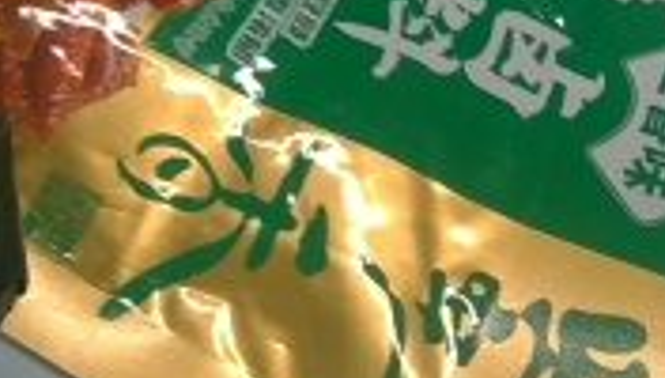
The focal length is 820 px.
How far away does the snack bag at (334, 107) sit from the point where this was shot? 157 millimetres.
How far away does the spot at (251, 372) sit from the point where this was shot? 140 millimetres.
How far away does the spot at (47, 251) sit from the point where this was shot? 152 millimetres.
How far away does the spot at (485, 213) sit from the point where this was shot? 147 millimetres.
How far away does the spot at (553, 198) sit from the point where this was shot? 146 millimetres.
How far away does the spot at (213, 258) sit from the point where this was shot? 149 millimetres.
